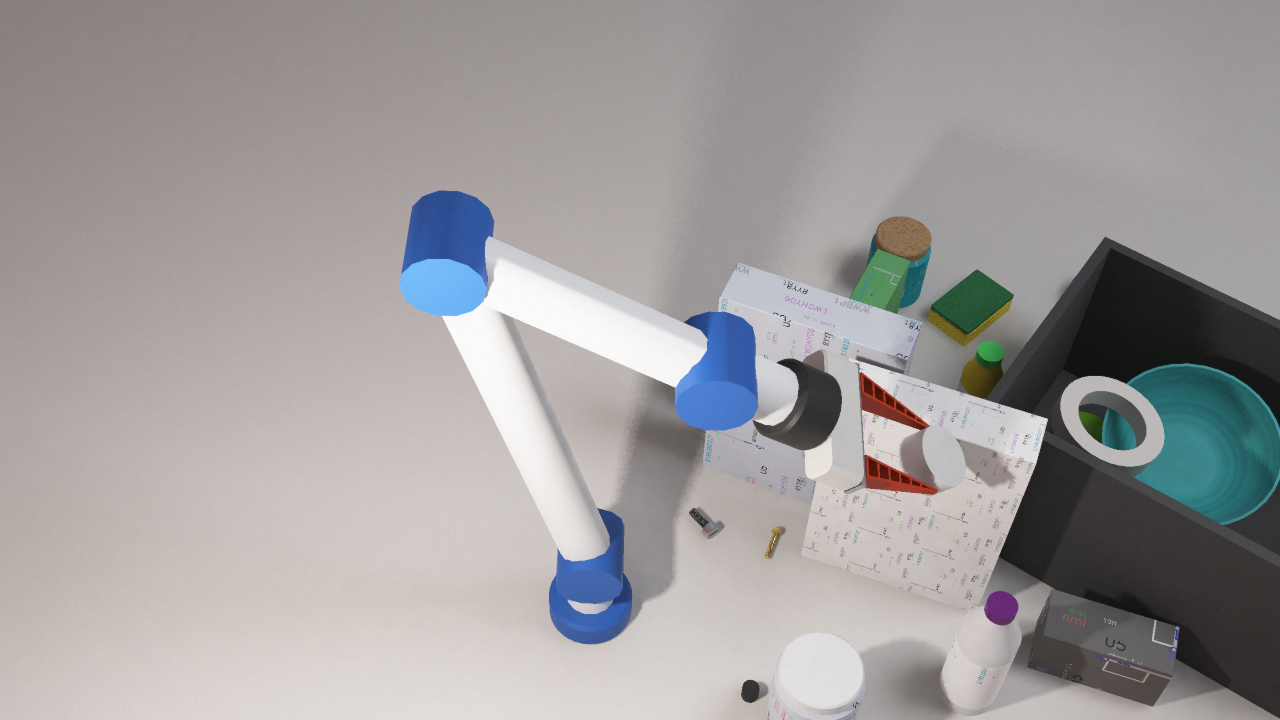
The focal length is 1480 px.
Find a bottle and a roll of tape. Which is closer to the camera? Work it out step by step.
Bottle: at (980, 655), depth ≈ 144.1 cm
Roll of tape: at (1122, 405), depth ≈ 159.2 cm
Compare the depths: 144.1 < 159.2
Closer: bottle
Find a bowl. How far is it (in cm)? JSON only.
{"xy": [1206, 440], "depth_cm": 164.0}
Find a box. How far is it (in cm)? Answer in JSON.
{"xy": [940, 527], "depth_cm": 151.8}
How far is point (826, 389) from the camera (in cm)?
125.7
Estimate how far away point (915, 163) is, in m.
2.055
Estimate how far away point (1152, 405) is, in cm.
164.9
